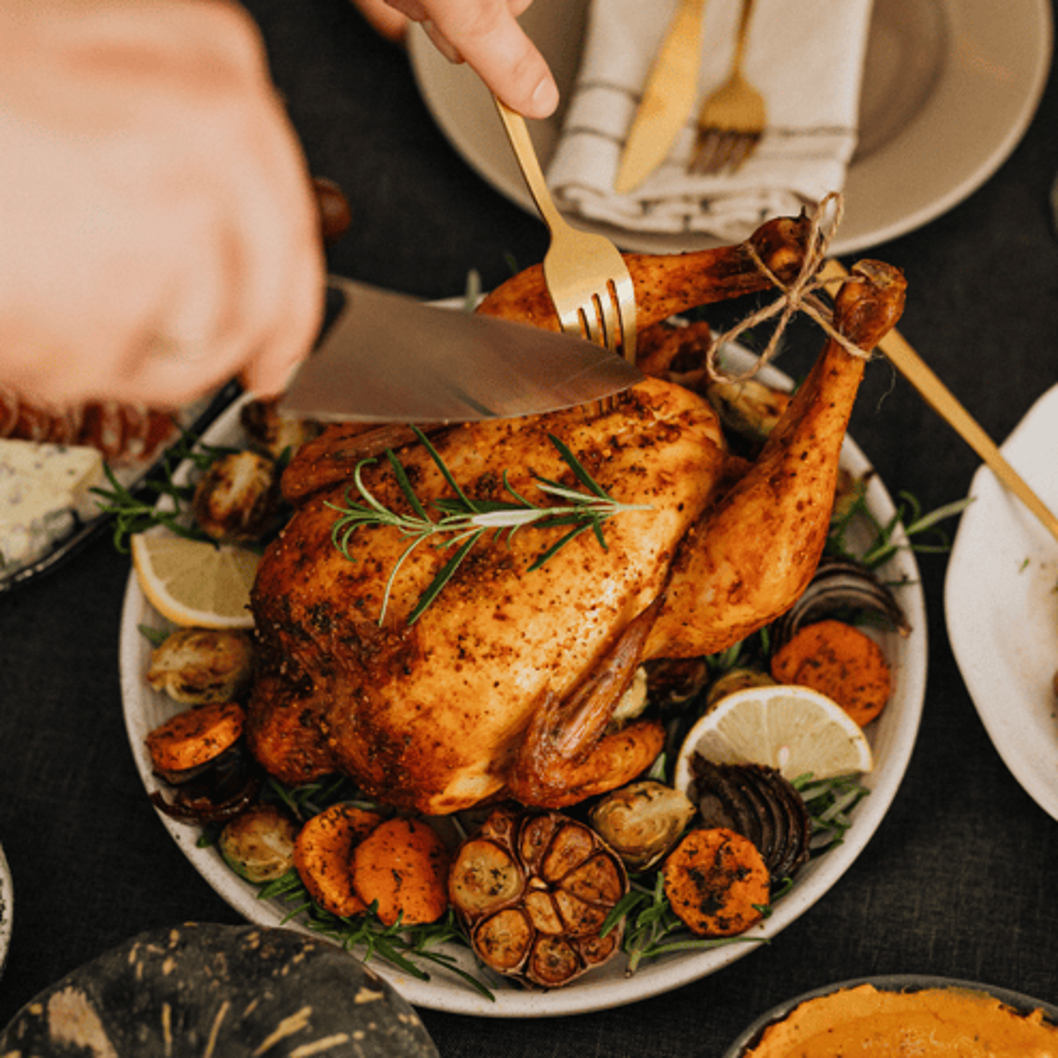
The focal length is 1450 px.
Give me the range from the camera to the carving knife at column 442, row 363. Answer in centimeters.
43 cm
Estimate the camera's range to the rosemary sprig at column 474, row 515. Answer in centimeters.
47 cm
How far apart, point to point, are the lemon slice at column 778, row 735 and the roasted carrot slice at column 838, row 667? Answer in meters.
0.04 m
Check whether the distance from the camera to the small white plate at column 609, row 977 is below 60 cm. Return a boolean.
True
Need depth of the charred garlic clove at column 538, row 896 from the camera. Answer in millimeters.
485 mm
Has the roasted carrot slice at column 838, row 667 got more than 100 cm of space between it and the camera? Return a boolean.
False
